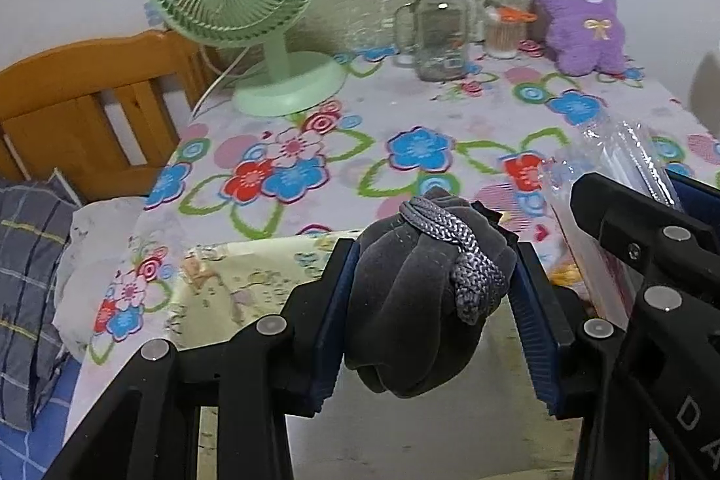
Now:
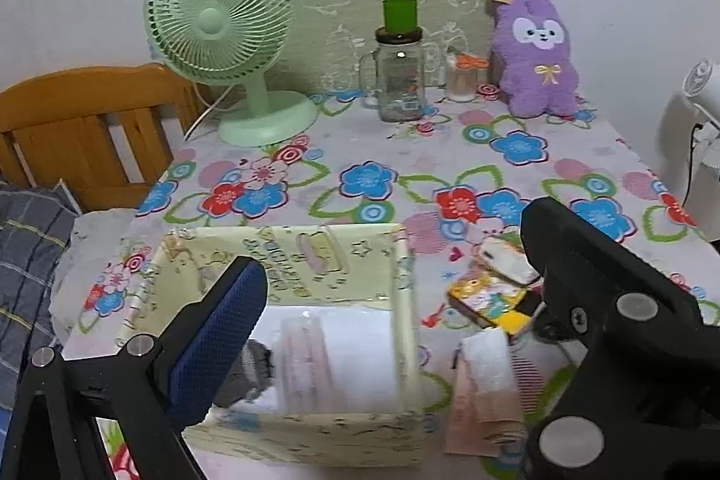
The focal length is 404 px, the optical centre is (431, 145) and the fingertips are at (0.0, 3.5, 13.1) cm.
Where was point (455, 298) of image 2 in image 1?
[561, 286]
